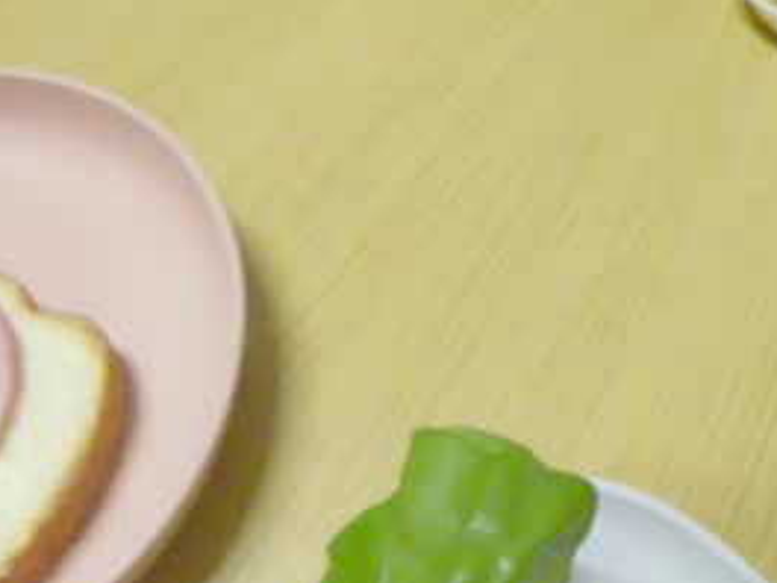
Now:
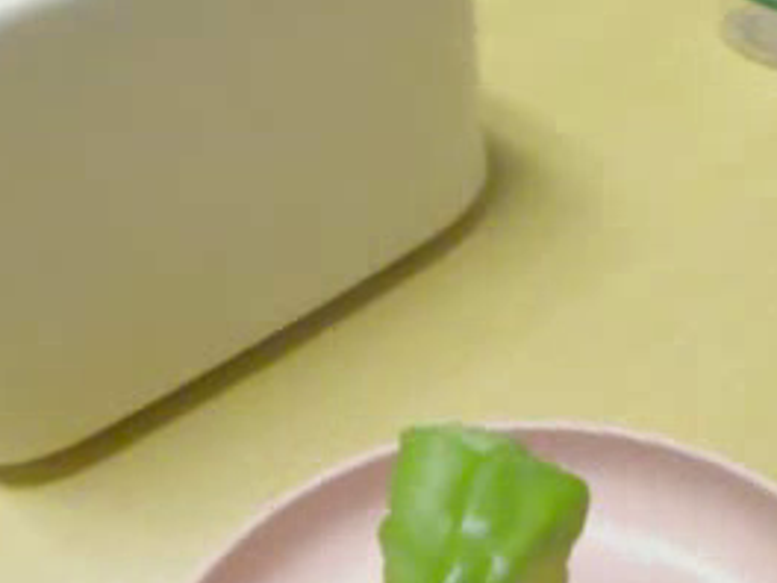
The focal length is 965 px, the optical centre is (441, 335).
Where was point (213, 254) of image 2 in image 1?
out of view
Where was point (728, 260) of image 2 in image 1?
out of view
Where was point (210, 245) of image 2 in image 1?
out of view
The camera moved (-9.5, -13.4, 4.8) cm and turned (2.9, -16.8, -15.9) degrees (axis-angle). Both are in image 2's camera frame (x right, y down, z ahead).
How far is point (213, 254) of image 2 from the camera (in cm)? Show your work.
Same point in image 1: out of view, so can't triangulate
Depth ≈ 27.1 cm
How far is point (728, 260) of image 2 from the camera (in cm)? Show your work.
Same point in image 1: out of view, so can't triangulate
Depth ≈ 33.6 cm
